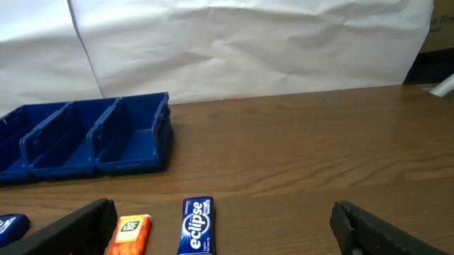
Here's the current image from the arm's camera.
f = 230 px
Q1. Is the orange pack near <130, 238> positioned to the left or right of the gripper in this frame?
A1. left

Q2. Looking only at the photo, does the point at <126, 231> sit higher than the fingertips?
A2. no

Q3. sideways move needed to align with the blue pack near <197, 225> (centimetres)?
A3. 3 left

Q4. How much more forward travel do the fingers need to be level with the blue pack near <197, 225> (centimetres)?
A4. 10

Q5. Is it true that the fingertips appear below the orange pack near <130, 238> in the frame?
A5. no

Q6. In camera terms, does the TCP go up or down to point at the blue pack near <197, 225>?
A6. down

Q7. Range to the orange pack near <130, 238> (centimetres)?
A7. 26

